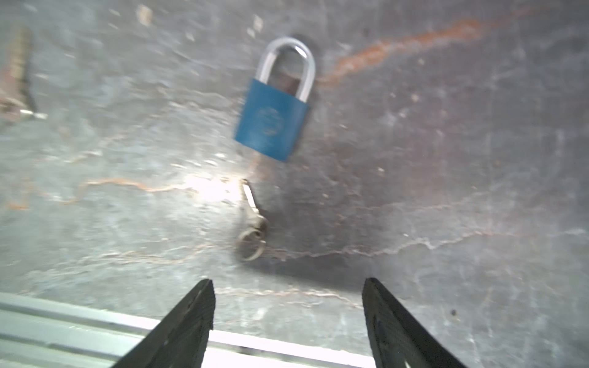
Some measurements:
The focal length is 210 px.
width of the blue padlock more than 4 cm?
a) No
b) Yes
a
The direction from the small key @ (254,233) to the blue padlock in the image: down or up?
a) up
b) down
a
